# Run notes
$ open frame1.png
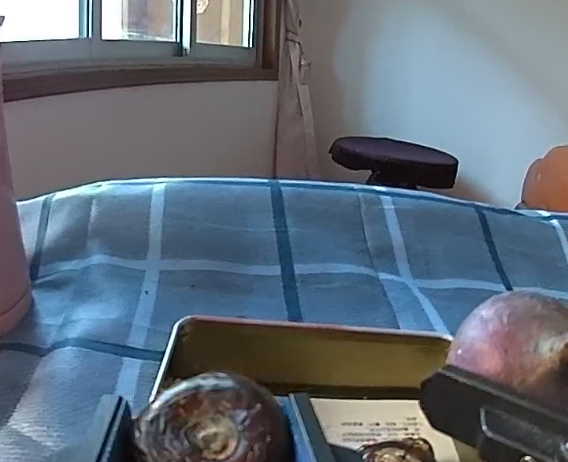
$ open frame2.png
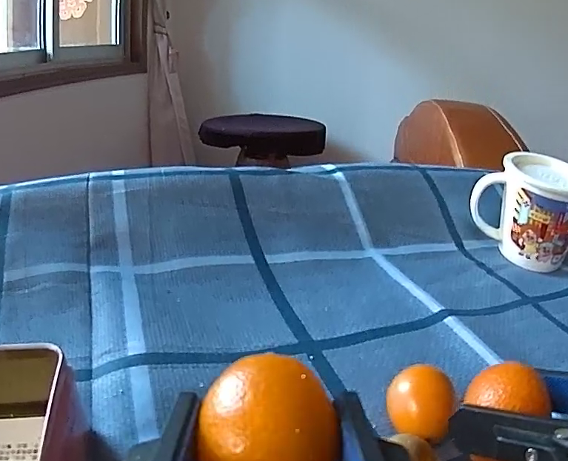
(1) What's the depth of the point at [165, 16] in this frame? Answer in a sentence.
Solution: The photo places the point at [165, 16] at a depth of 213.4 cm.
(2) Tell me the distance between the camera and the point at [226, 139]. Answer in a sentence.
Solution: The point at [226, 139] has a depth from the camera of 202.9 cm.
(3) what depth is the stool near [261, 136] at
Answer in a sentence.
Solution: Along the camera's viewing axis, the stool near [261, 136] is 200.3 cm out.
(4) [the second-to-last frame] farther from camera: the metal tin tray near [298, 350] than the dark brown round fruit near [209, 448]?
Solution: Yes
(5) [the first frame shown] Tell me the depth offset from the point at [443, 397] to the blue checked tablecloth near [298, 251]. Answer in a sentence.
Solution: The distance from the camera to the blue checked tablecloth near [298, 251] exceeds that to the point at [443, 397] by 27.2 cm.
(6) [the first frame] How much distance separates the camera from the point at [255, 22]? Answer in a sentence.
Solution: Looking through the camera, the point at [255, 22] is about 220.7 cm away.
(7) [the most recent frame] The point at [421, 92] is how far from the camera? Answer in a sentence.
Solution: Measured from the camera, the point at [421, 92] is 232.5 cm away.
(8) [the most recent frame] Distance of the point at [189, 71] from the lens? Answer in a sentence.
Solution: The point at [189, 71] lies at roughly 247.9 cm from the camera.
